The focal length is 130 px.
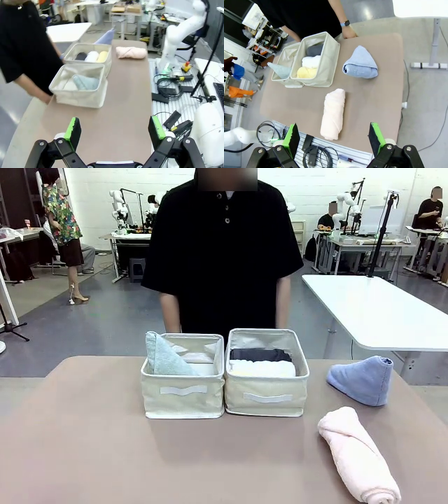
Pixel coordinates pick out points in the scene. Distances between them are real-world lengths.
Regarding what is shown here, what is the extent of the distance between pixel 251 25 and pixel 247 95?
2068 millimetres

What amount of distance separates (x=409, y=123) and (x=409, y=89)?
0.363 m

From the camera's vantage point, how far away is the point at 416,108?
1192 millimetres

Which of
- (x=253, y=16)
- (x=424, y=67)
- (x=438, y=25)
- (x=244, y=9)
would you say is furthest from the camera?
(x=244, y=9)

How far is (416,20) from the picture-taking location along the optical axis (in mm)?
1450

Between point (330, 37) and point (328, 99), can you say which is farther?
point (330, 37)

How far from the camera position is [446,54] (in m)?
1.127

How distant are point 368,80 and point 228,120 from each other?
15.925 ft

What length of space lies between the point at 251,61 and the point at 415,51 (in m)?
4.867

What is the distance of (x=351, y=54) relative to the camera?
718 millimetres

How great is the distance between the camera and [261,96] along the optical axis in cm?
305.7

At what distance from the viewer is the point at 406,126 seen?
119.1 centimetres

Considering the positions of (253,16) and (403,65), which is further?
(253,16)

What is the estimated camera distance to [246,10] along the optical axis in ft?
10.640

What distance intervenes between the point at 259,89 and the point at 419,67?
3.750m

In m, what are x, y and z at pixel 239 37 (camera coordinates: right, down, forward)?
(-3.337, -1.656, 3.435)

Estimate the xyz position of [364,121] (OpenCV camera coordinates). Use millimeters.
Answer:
(128, 168, 558)

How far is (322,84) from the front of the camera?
710mm

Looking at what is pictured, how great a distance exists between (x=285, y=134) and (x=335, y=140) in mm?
602

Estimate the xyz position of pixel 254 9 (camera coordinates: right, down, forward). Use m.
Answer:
(-2.185, -2.010, 2.622)

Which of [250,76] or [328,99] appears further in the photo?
[250,76]

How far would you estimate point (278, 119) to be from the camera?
891 millimetres

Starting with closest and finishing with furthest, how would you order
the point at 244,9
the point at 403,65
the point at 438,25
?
1. the point at 403,65
2. the point at 438,25
3. the point at 244,9
